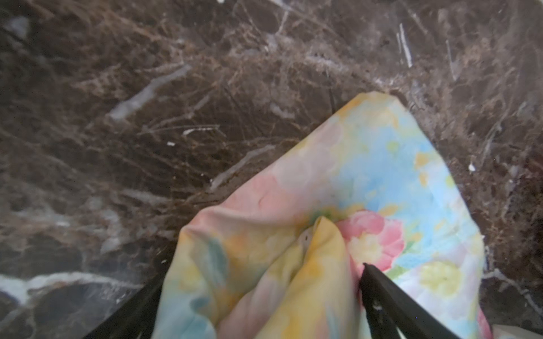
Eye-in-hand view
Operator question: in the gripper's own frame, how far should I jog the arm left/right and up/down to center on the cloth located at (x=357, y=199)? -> right 5.1 cm / up 2.4 cm
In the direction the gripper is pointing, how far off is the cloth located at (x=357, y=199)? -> approx. 2.8 cm
